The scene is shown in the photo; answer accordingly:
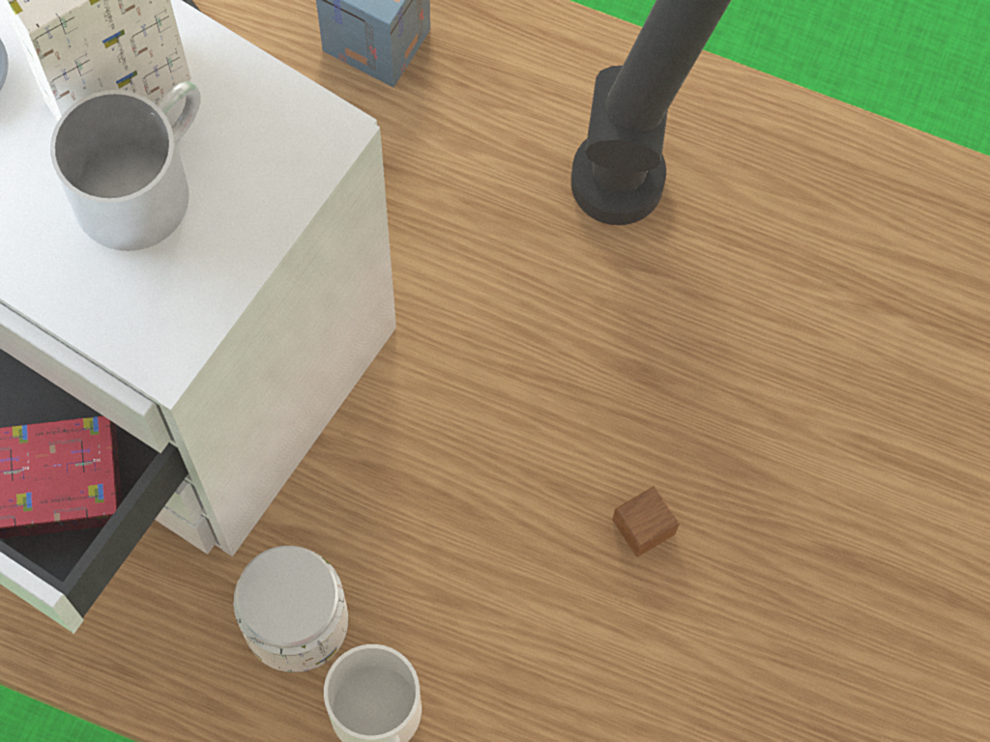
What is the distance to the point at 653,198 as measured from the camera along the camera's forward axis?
190.9 centimetres

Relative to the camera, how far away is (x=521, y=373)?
189.0 cm

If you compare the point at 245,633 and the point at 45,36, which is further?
the point at 245,633

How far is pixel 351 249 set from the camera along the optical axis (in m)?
1.622

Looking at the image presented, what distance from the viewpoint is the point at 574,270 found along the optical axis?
1921mm

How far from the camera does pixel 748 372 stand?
6.213 ft

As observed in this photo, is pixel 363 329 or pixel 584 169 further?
pixel 584 169

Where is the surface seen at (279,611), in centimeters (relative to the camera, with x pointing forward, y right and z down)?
(171.6, -16.9, 18.9)

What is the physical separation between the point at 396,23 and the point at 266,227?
0.447 metres

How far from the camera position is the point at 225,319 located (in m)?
1.461

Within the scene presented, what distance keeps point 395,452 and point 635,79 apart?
390mm

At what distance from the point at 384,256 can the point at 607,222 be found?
28.1 centimetres

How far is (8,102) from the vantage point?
151.0 cm

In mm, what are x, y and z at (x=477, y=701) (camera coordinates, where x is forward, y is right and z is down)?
(1799, -15, 274)

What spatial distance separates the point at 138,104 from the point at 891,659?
0.801 meters

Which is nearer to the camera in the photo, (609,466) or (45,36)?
(45,36)

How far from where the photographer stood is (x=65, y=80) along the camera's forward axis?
1.417 meters
